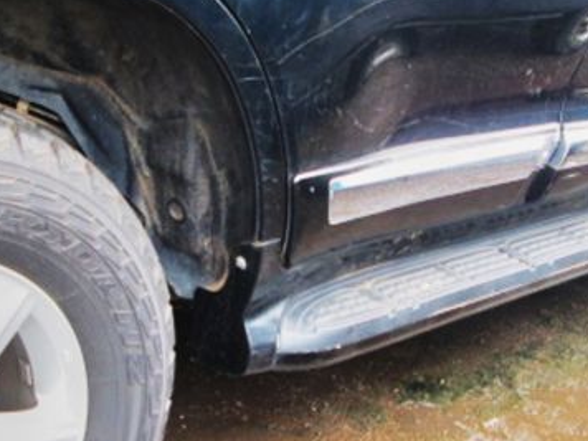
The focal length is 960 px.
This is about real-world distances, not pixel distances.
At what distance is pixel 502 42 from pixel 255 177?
1.94ft

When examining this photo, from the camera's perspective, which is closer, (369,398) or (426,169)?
(426,169)

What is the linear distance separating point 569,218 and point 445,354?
506mm

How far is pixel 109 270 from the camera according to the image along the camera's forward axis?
4.51ft

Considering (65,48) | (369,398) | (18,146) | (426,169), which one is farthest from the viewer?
(369,398)

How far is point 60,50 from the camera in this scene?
1.52 m

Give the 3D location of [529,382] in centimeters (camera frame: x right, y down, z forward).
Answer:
(63, 43, 256)

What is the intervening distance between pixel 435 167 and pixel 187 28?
0.65m

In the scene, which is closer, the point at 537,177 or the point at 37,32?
the point at 37,32

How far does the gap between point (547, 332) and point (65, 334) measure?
1827 millimetres

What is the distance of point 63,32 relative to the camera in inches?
58.8

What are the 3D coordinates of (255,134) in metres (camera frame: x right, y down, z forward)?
(-0.06, -0.14, 1.57)

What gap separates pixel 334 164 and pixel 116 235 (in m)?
0.47

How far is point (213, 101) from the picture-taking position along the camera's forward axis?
155 centimetres

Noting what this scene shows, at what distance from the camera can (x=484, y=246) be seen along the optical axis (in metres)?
2.14

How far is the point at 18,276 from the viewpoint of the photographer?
1.30 metres

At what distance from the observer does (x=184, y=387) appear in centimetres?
232

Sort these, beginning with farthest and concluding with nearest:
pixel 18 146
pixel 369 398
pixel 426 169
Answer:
pixel 369 398
pixel 426 169
pixel 18 146

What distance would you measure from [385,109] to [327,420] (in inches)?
33.6

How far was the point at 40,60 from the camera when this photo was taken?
5.00 feet

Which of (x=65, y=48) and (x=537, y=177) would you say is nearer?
(x=65, y=48)

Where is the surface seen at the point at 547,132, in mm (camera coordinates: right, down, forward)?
(546, -187, 2113)

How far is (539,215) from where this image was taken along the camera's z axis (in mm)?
2314
